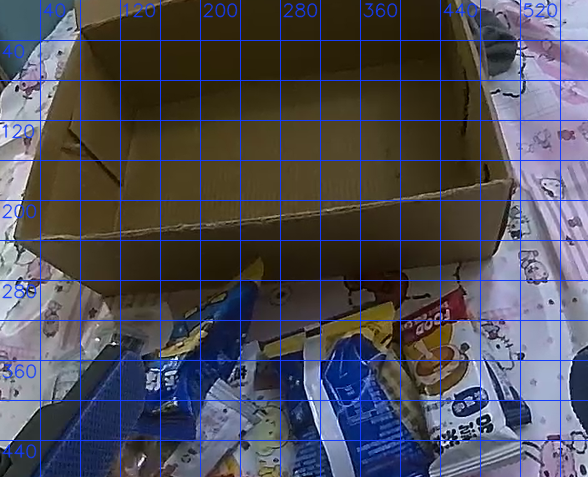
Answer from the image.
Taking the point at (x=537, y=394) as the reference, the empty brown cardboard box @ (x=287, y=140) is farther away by 0.146 meters.
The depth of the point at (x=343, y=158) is 0.359 meters.
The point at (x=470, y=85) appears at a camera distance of 0.274 meters.
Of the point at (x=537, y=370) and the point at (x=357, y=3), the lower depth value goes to the point at (x=537, y=370).
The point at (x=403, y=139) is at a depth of 0.353 meters.
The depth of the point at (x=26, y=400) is 0.314 meters.
